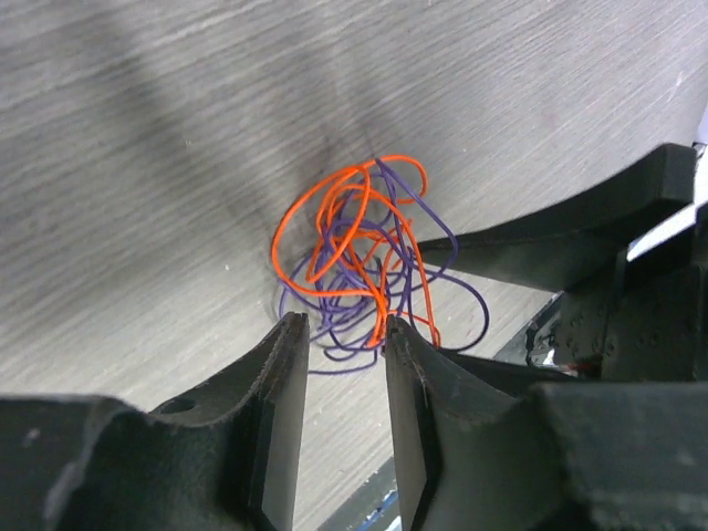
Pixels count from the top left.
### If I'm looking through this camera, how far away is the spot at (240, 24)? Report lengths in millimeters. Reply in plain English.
In this image, the depth of the spot at (240, 24) is roughly 136 mm.

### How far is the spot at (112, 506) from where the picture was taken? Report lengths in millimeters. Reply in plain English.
The image puts the spot at (112, 506) at a depth of 36 mm.

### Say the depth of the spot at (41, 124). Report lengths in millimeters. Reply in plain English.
The spot at (41, 124) has a depth from the camera of 114 mm.

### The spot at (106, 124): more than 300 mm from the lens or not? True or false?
False

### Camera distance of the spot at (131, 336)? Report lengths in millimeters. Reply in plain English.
The spot at (131, 336) has a depth from the camera of 158 mm.

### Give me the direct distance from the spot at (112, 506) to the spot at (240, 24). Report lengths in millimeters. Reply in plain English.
The vector from the spot at (112, 506) to the spot at (240, 24) has a length of 140 mm.

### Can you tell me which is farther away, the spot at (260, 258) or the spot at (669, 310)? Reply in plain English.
Comparing the spot at (669, 310) and the spot at (260, 258), the more distant object is the spot at (260, 258).

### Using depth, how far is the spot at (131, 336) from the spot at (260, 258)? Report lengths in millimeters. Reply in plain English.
Measured in 3D, the distance from the spot at (131, 336) to the spot at (260, 258) is 57 mm.

